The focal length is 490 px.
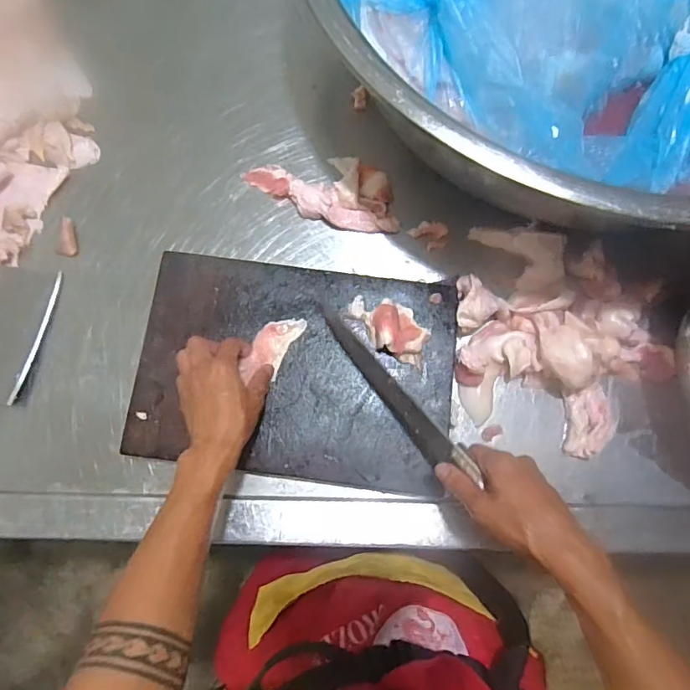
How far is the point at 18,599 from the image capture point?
5.226 ft

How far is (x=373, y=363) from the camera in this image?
1.786 feet

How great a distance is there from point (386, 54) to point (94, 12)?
467mm

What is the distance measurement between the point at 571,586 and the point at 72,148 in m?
0.784

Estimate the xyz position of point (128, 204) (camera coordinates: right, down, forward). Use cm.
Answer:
(-30.0, -19.4, 67.8)

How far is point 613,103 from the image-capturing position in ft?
2.216

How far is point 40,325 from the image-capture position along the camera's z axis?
629 millimetres

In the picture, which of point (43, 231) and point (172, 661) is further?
point (43, 231)

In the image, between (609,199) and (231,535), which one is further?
(231,535)

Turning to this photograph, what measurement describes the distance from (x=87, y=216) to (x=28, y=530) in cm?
40.4

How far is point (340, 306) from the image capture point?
600mm

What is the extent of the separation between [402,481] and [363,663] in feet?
0.623

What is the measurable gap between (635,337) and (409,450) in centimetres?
32.0

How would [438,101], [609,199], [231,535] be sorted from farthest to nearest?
1. [438,101]
2. [231,535]
3. [609,199]

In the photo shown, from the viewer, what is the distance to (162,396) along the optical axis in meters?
0.587

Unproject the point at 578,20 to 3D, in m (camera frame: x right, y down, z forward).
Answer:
(0.282, -0.392, 0.592)

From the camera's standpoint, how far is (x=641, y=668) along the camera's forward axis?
0.351 meters

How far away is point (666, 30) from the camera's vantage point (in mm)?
664

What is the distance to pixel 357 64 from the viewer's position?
451 millimetres

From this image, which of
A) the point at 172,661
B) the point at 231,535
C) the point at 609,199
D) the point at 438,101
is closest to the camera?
the point at 172,661

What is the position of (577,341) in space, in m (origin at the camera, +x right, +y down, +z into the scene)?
(0.262, -0.004, 0.552)

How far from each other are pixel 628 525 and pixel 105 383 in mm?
656

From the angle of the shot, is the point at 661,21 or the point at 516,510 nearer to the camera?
the point at 516,510
